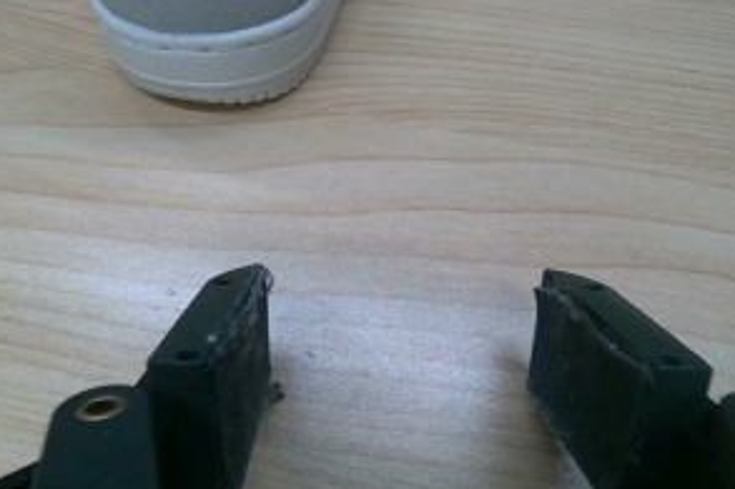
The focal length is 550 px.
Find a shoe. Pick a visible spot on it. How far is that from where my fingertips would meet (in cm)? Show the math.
Where the fingertips would meet: pixel (401, 322), depth: about 11.2 cm
Shoe: pixel (209, 46), depth: about 12.4 cm
Forward = object depth - fingertip depth = 12.4 - 11.2 = 1.2 cm
Right of the fingertips: about -4.3 cm
Down from the fingertips: about -6.2 cm
Total distance = sqrt(forward^2 + right^2 + down^2) = sqrt(1.2^2 + (-4.3)^2 + (-6.2)^2) = 7.6 cm
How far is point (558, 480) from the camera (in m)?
0.099
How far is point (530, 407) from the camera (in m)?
0.105
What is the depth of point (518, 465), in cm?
10.0
